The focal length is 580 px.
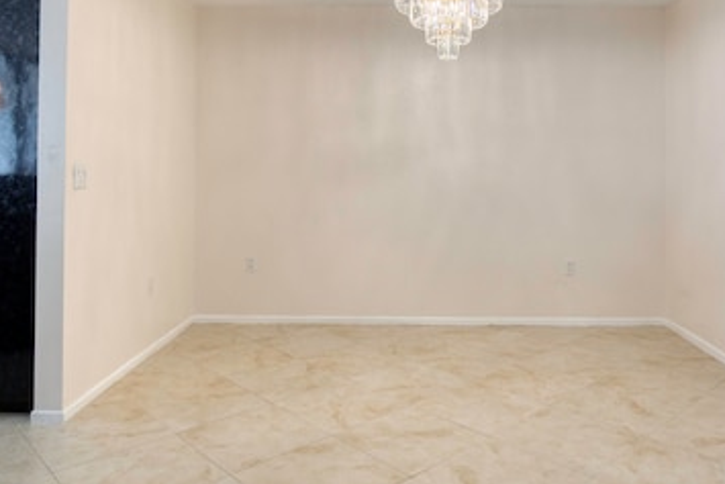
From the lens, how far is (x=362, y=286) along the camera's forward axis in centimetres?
479

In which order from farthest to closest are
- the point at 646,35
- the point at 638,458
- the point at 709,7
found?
the point at 646,35
the point at 709,7
the point at 638,458

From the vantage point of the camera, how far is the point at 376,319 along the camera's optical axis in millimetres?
4799

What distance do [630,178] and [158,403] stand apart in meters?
3.72

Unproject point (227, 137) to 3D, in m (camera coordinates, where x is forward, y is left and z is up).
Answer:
(4.73, 1.09, 0.87)

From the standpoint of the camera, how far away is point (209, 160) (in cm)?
476

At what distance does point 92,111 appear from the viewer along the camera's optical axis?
10.4ft

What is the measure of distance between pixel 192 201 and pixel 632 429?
3.53m

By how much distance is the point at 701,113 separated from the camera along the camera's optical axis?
386cm

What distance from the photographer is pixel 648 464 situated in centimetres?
252

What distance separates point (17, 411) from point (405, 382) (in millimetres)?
2039

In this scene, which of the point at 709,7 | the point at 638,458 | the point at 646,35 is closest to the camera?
the point at 638,458

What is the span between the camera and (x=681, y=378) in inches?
137

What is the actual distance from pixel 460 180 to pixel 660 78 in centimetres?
183

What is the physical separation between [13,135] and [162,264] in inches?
57.6

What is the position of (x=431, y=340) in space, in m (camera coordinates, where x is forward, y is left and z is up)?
(4.38, -0.53, -0.71)

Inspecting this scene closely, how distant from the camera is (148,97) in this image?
150 inches

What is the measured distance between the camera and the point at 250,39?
4.60m

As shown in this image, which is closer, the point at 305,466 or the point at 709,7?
the point at 305,466

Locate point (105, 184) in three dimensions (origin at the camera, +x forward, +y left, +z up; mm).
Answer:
(3374, 1448, 344)

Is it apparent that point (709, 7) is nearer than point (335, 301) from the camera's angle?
Yes

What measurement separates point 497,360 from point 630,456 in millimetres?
1352

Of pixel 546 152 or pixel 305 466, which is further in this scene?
pixel 546 152
